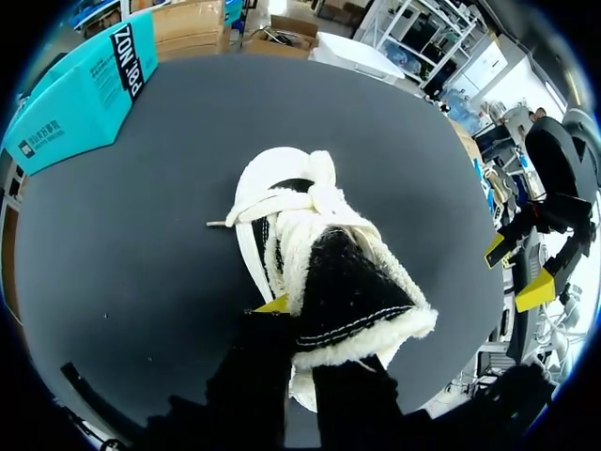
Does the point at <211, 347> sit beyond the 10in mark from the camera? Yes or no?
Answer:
No.
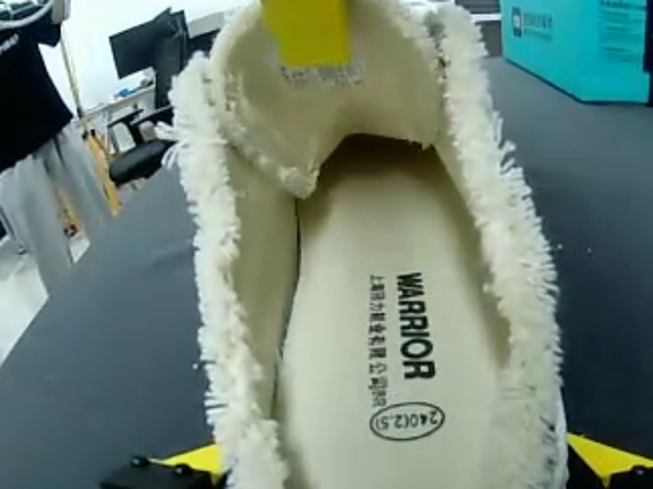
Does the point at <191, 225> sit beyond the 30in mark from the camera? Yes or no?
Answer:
No.
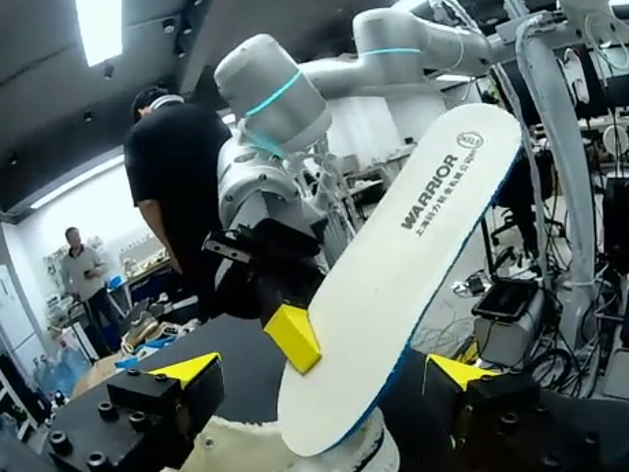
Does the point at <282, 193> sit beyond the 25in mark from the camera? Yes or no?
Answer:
No.
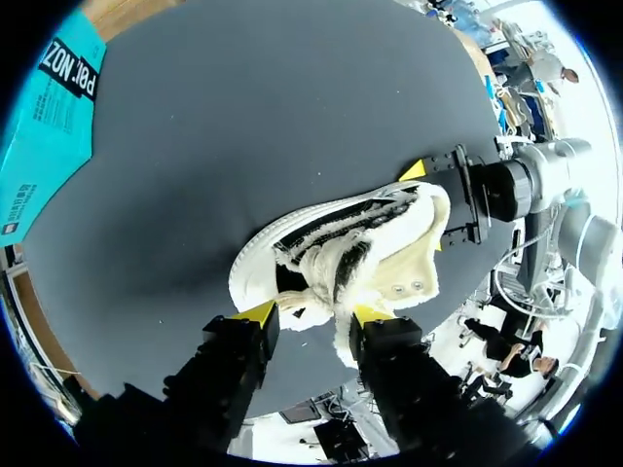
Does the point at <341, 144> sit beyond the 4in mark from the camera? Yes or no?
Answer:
Yes.
